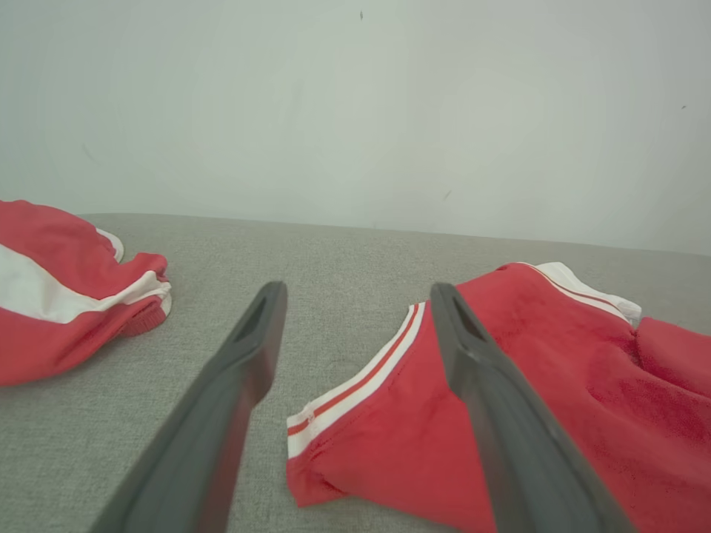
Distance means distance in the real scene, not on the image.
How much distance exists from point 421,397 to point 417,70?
51.1 cm

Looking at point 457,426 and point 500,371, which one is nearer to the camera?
point 500,371

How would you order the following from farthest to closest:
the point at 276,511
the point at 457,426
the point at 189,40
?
the point at 189,40, the point at 457,426, the point at 276,511

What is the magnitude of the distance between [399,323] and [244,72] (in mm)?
455

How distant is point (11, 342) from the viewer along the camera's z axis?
19.1 cm

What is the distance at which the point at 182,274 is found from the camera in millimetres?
309

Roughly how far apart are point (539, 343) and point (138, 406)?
0.26 metres

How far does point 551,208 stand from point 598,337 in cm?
48.0

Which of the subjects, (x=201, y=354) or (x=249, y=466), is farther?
(x=201, y=354)

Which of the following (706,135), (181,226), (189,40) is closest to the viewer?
(181,226)

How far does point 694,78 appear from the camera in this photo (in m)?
0.60

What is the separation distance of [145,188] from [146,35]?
0.723 ft

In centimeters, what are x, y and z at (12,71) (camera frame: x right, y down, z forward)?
(-49.3, -28.2, 48.7)

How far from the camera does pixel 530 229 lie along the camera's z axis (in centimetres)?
69.1

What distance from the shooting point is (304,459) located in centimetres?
17.5

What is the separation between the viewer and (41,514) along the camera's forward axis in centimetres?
14.6

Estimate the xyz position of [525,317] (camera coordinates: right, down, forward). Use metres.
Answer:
(0.125, 0.038, 0.263)

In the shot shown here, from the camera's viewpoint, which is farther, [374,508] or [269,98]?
[269,98]

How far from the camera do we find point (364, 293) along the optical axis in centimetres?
30.9

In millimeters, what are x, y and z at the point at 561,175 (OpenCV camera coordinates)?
(368, -164, 649)

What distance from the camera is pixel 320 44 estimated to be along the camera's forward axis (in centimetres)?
51.9

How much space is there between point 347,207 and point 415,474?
51.0cm

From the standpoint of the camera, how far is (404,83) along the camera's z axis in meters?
0.55
